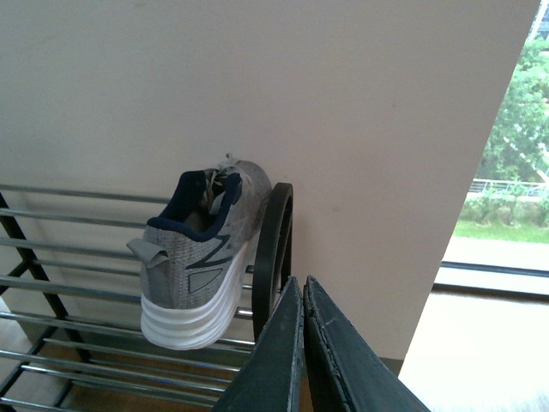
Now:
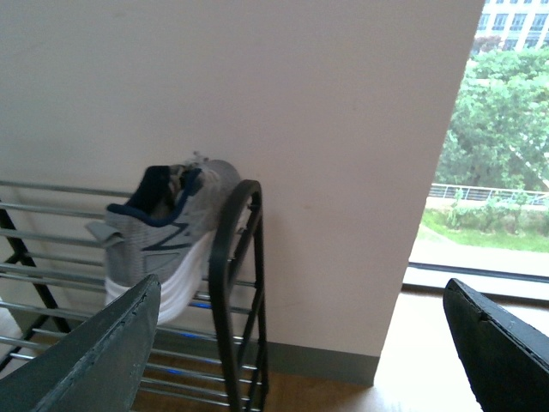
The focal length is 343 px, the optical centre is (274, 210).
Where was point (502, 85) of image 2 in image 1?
hidden
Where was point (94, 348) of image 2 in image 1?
on the gripper
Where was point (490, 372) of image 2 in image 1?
on the gripper
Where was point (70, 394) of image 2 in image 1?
on the gripper
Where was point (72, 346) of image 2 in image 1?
on the gripper
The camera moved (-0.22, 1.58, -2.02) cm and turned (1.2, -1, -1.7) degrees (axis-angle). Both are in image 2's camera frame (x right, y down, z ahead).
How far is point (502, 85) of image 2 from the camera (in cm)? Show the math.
Same point in image 1: hidden, so can't triangulate
Depth ≈ 77.1 cm
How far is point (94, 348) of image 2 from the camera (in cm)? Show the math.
Same point in image 1: it moves with the camera, so can't triangulate
Depth ≈ 6.9 cm
